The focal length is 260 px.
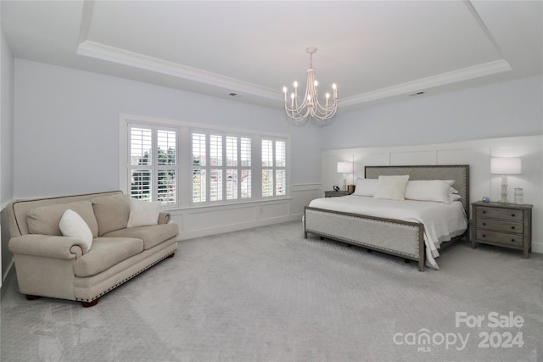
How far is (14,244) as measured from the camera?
7.77ft

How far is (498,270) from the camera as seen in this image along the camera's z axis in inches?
122

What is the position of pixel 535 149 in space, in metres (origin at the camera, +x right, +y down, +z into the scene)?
(3.81, -0.45, 3.82)

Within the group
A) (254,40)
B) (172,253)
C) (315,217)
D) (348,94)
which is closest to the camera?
(254,40)

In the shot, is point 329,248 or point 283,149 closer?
point 329,248

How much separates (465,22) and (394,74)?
1.44m

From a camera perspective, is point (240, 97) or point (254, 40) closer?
point (254, 40)

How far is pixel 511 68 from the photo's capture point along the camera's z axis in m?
3.62

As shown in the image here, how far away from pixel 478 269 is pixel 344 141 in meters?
3.81

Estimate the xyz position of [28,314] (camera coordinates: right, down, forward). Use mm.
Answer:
(-2036, 1123, 2215)

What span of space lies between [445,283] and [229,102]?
4.36 m

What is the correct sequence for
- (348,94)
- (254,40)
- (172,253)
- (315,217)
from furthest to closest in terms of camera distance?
(348,94) > (315,217) > (172,253) > (254,40)

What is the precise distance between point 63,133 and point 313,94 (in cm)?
332

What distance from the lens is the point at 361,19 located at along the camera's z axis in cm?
266

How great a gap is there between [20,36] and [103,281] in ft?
8.77

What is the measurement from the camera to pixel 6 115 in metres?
2.81

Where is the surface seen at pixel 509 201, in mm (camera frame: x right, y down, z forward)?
(3653, 313, 4059)

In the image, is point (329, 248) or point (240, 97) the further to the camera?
point (240, 97)

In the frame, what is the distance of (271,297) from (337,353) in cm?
87

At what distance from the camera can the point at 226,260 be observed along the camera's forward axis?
11.5 feet

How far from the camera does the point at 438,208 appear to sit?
365 cm

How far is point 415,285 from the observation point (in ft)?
9.04

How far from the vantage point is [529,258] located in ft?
11.5
